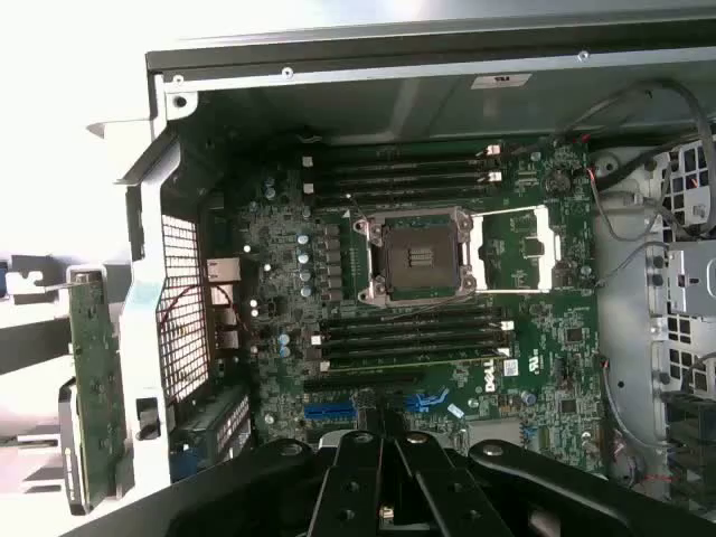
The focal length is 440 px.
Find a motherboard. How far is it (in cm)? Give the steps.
Pixel: (416, 284)
Opposite edges: (237, 316), (595, 304)
Size in the image = √((595 − 237)² + (316 − 304)²) = 358 px
Actual size ≈ 29.0 cm
Distance from the camera = focal length × actual size ÷ size in the image = 440 × 29.0 ÷ 358 = 35.6 cm
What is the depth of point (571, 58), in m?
0.206
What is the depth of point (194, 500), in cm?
8.2
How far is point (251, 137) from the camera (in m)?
0.314
